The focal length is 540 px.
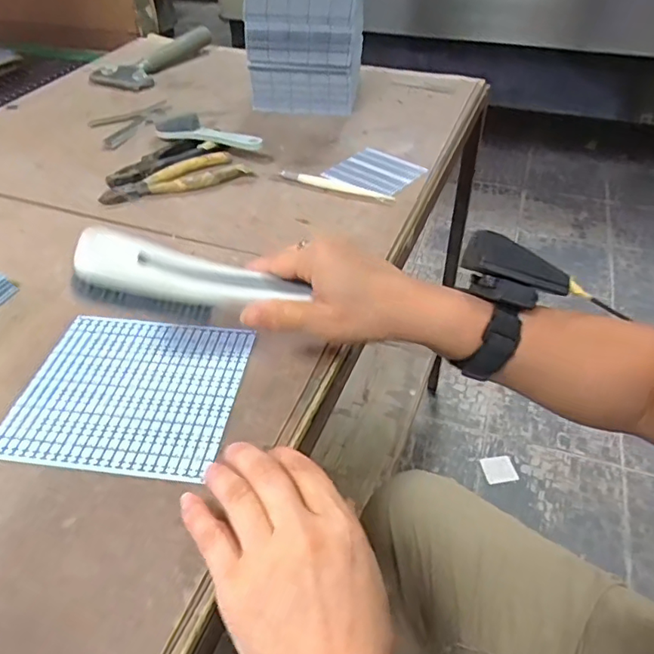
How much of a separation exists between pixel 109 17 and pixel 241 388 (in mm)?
1101

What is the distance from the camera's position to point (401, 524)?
55.2 centimetres

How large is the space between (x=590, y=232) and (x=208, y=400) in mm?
1794

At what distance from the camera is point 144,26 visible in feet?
3.399

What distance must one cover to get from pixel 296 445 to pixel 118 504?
11.6 centimetres

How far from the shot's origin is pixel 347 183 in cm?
60.6

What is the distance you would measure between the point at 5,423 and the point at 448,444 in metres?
1.051

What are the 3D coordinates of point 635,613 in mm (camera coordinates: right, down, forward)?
(260, 241, 452)

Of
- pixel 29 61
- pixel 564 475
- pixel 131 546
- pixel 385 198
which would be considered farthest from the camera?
pixel 564 475

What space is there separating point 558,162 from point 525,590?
2.121 meters

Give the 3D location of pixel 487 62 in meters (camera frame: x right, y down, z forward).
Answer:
(0.544, -0.898, 1.819)

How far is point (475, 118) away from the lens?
85.7 centimetres

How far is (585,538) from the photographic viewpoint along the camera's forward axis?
1.096 meters

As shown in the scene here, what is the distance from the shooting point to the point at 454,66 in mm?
1874

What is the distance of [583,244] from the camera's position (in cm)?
179.0

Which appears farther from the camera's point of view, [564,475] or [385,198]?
[564,475]

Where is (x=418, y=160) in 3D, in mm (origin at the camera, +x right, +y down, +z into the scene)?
(114, -208, 669)

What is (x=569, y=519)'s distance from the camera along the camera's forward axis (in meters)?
1.124

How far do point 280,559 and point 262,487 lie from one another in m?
0.038

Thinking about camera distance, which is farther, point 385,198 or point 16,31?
point 16,31

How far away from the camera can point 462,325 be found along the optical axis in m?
0.355

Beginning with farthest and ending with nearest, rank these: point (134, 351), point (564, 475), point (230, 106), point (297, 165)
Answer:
point (564, 475), point (230, 106), point (297, 165), point (134, 351)

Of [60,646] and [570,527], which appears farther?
[570,527]
